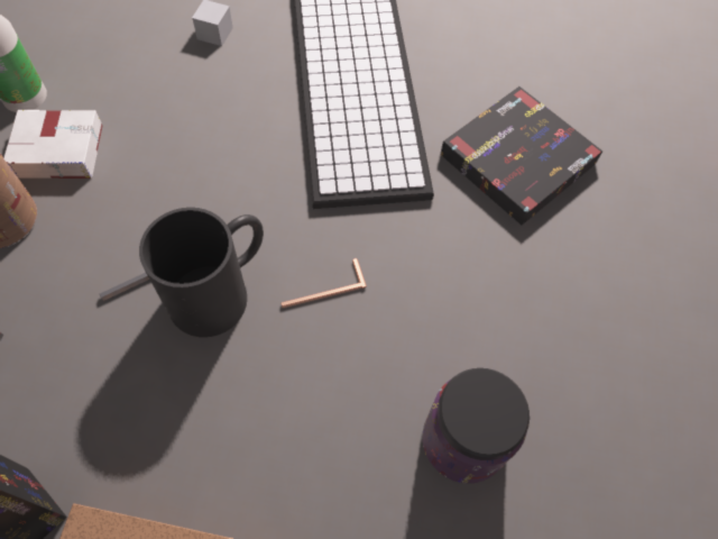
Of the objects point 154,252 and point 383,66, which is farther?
point 383,66

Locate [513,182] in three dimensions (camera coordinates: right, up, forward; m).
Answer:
(0.164, 0.092, 0.708)

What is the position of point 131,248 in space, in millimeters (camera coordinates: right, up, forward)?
(-233, 21, 684)

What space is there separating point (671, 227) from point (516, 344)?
0.228 metres

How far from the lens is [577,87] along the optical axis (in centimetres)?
80.8

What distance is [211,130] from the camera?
759 mm

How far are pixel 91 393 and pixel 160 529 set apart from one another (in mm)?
151

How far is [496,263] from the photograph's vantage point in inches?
27.13

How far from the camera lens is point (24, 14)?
0.838 metres

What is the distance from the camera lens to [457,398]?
0.521 m

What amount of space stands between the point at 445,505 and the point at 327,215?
1.030 ft

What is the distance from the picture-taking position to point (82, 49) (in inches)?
31.97

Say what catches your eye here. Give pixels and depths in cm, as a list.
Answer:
- box (519, 154): 72.6 cm
- hex key (331, 292): 66.2 cm
- mug (194, 257): 65.2 cm
- jar (476, 425): 51.2 cm

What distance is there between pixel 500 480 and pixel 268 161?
41.0 cm

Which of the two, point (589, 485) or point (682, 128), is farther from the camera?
point (682, 128)

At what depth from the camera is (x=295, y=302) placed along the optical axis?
65.6 centimetres

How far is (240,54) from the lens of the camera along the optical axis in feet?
2.678

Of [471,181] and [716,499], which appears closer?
[716,499]
